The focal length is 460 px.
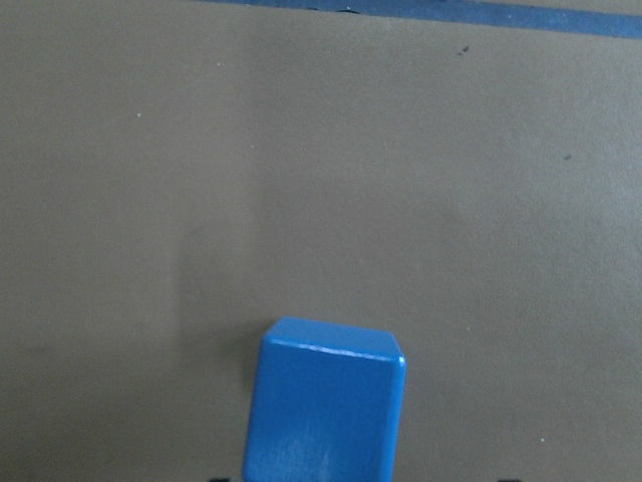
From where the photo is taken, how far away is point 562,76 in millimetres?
198

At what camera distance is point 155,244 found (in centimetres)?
20.6

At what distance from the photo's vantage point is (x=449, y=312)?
0.199 meters

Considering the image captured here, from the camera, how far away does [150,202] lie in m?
0.206

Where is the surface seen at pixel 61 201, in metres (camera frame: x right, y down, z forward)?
(-0.117, -0.017, 0.208)

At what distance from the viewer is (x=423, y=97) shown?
0.201 meters

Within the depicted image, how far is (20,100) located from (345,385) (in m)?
0.191

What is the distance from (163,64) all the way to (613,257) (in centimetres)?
21.2

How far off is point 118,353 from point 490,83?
0.201 metres

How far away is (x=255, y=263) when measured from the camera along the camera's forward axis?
20.3 cm

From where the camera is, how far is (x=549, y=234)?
0.197m

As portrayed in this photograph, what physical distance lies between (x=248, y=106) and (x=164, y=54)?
0.148 ft

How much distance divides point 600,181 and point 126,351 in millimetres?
218

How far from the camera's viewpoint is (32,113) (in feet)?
0.687

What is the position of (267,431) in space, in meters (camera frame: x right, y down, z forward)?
(-0.018, 0.062, 0.151)

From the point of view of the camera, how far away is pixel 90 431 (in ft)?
0.674

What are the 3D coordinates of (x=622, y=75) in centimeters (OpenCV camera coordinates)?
(12.8, -7.0, 19.7)

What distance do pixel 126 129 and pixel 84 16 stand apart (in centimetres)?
5.5
